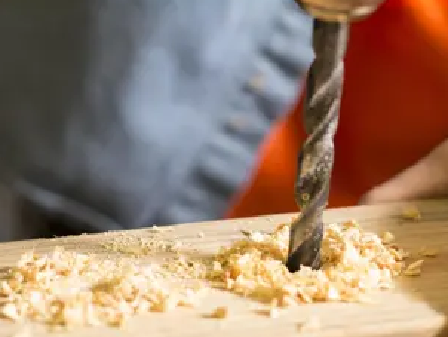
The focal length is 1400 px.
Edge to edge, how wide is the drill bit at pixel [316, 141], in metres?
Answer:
0.010 m
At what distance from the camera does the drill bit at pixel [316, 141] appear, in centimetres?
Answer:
50.9 cm
